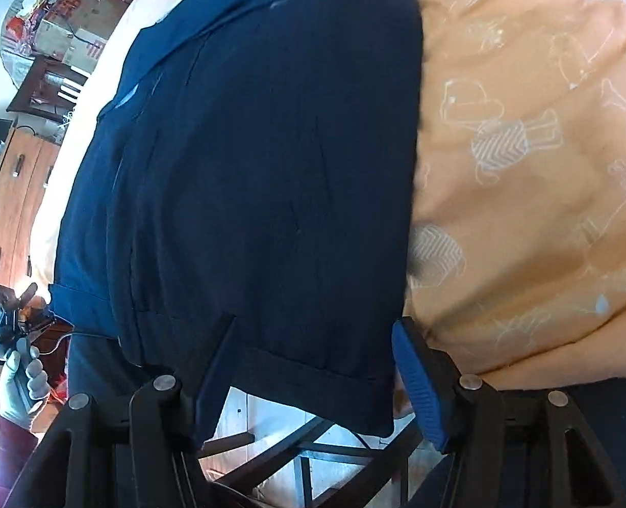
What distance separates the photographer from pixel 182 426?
0.066 metres

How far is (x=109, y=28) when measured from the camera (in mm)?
1195

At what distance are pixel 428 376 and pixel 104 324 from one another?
36.3cm

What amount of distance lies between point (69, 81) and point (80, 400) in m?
2.077

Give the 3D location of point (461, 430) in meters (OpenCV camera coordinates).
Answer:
(0.038, 0.045, 0.065)

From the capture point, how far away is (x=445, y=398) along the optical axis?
0.247 feet

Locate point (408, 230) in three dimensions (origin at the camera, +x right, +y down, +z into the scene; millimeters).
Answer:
(48, -12, 154)

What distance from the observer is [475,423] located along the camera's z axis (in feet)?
0.205

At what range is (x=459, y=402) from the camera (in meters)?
0.073

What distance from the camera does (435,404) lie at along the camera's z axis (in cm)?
7.6

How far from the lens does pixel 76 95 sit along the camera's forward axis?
51.58 inches

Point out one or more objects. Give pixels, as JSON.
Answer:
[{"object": "peach sheet", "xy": [573, 106]}, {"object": "navy garment", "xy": [263, 167]}]

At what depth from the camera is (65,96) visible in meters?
1.270
